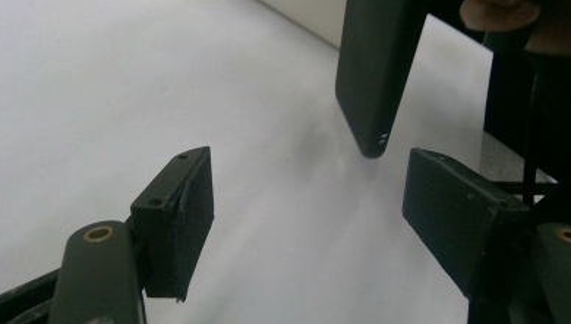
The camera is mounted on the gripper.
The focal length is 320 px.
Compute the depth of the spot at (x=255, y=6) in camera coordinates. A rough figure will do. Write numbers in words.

Thirty-two centimetres.

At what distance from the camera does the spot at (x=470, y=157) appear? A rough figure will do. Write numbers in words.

Thirty centimetres.

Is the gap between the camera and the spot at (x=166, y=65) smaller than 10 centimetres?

No.

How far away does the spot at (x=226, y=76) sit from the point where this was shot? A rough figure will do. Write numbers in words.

Twenty-five centimetres.

